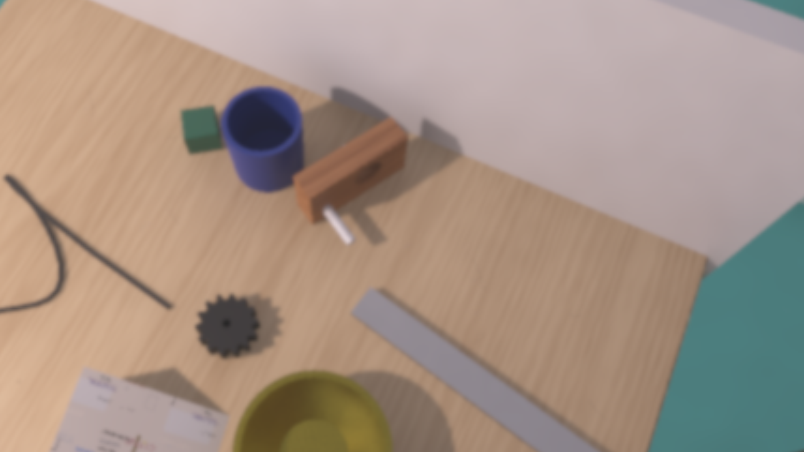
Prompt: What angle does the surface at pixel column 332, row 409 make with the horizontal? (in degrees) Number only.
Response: 44

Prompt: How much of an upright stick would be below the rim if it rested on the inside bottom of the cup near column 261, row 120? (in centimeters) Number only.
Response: 5

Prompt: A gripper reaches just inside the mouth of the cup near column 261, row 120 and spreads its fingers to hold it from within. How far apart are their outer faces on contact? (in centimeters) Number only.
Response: 5

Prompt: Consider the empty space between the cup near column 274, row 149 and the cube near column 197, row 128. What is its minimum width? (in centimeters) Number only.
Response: 1

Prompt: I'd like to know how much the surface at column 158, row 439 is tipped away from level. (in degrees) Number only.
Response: 27

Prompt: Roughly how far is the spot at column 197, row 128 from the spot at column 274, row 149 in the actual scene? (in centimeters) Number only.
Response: 8

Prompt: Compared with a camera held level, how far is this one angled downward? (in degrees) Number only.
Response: 67

